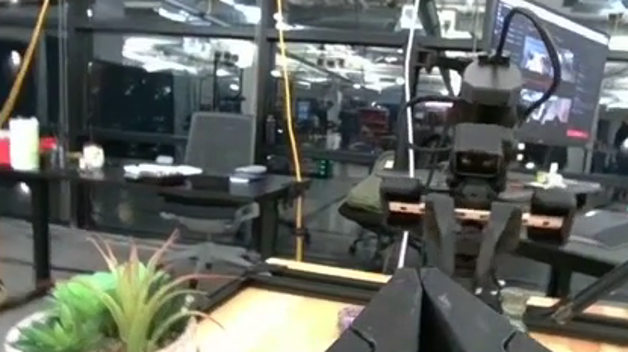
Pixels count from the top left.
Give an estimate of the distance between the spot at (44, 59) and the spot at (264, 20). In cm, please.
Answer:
167 centimetres.
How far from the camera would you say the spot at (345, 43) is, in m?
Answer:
3.75 metres.
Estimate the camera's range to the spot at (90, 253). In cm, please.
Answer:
372 centimetres.
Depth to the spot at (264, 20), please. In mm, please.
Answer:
3745 millimetres.
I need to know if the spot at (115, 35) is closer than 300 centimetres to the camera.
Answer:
No.
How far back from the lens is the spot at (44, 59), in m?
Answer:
3.93 metres.
